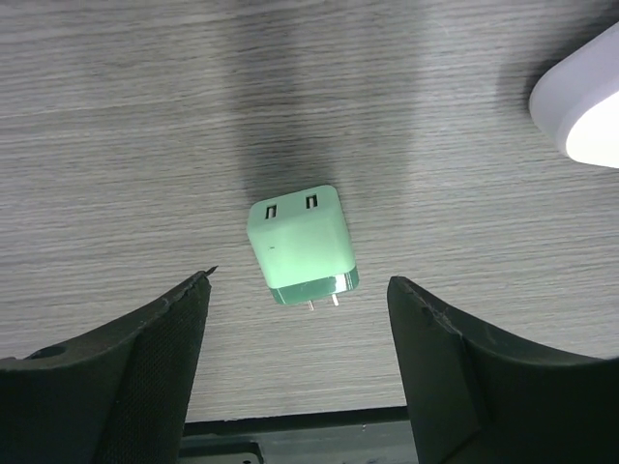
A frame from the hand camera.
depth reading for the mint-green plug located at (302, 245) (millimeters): 158
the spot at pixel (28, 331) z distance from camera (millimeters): 220
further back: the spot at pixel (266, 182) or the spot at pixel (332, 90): spot at pixel (266, 182)
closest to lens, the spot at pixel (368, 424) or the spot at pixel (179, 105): spot at pixel (179, 105)
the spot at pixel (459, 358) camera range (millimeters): 82
